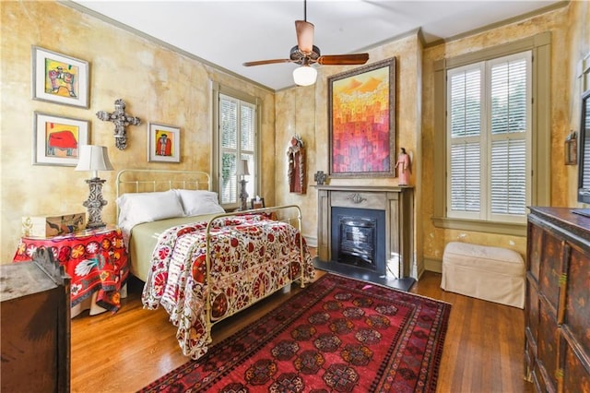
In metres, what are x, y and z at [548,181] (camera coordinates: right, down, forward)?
(2.84, -0.17, 2.76)

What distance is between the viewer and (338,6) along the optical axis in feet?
8.91

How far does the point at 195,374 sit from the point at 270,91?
16.2 feet

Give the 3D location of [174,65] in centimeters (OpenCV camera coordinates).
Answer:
(-176, -191, 362)

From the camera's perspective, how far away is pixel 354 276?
3279 mm

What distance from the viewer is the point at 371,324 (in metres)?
2.19

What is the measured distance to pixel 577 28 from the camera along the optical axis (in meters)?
2.39

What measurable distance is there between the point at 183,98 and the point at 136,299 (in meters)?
2.82

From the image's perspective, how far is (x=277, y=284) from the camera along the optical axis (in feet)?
8.43

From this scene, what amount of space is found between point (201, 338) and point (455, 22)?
4.27 meters

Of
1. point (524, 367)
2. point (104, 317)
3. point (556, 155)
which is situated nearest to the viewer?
point (524, 367)

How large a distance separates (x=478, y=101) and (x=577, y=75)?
870mm

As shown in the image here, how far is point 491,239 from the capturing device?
3113 mm

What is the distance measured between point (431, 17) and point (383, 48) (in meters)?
0.67

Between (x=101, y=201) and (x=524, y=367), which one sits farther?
(x=101, y=201)

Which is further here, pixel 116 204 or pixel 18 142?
pixel 116 204

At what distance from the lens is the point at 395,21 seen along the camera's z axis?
9.83 feet

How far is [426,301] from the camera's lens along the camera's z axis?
2.61m

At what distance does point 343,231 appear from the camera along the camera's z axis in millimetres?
3756

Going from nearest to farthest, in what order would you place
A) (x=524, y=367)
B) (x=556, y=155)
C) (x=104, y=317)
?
(x=524, y=367)
(x=104, y=317)
(x=556, y=155)

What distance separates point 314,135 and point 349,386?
3977 mm

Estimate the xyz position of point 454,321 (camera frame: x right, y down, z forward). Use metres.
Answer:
(1.45, 1.14, 2.26)
